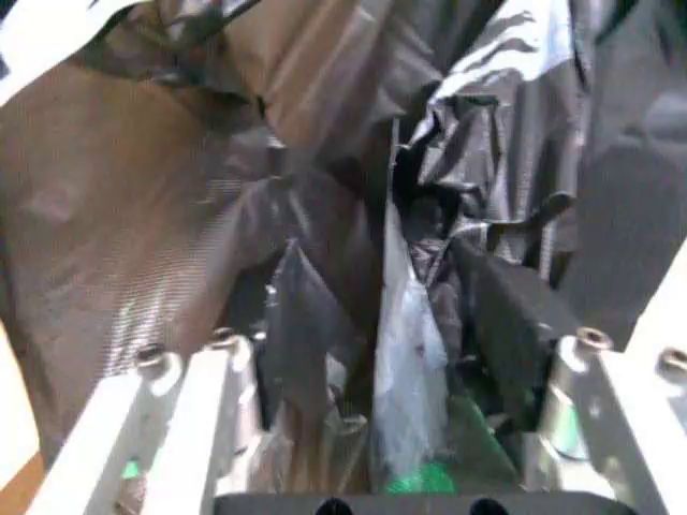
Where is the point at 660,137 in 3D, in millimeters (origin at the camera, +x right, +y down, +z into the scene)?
(217, -62, 235)

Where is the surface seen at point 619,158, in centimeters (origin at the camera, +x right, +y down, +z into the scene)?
(19.5, -5.3, 24.2)

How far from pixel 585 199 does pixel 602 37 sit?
0.08 metres

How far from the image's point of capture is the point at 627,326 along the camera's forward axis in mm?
290

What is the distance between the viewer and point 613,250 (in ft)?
0.88

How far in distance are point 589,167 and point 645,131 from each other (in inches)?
1.42

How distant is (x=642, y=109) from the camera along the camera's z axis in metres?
0.23

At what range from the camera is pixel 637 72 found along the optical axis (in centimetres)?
22.3

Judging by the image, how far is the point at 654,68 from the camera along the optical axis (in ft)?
0.73

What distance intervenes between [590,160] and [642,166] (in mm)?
37

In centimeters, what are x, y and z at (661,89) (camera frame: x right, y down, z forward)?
(20.8, -8.3, 22.5)

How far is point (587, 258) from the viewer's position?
10.73 inches

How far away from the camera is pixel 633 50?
21.9 centimetres

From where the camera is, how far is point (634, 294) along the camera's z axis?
0.28 meters

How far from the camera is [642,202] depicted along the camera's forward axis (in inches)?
9.97
